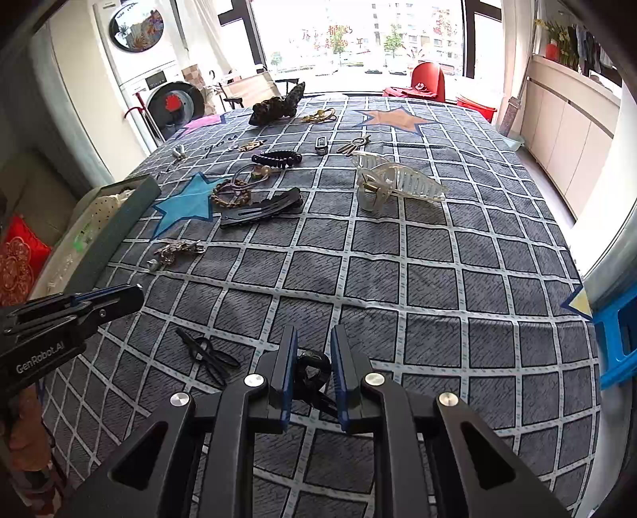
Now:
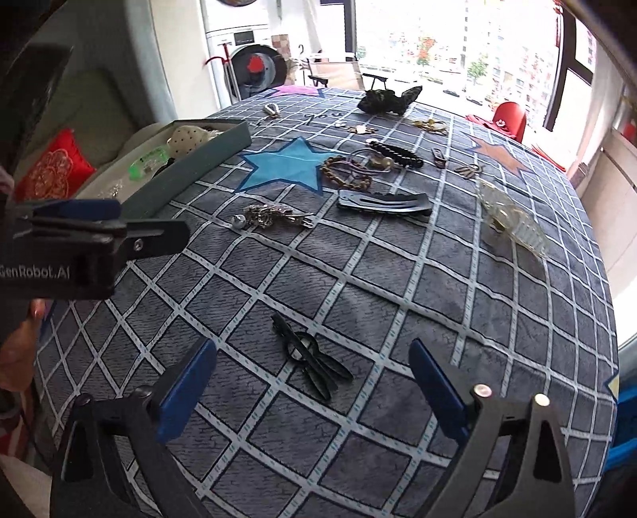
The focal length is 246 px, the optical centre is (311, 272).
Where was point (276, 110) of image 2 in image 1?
[181, 151]
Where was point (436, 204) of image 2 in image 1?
[312, 191]
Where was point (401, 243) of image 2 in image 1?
[274, 240]
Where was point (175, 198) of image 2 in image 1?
[111, 259]
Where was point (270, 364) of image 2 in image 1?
[183, 368]
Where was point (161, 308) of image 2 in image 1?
[113, 348]
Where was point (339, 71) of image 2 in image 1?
[252, 86]
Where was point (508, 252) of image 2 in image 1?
[393, 210]
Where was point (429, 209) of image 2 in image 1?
[298, 200]
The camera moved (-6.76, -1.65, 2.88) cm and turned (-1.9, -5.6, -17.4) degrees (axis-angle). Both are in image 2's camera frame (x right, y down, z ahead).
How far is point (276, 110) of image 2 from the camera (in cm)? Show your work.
Same point in image 1: (181, 151)
Lens distortion: too large to triangulate
Depth by eye ≈ 36.8 cm
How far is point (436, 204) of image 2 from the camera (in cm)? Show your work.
Same point in image 1: (312, 191)
Lens distortion: too large to triangulate
Depth by eye ≈ 19.9 cm
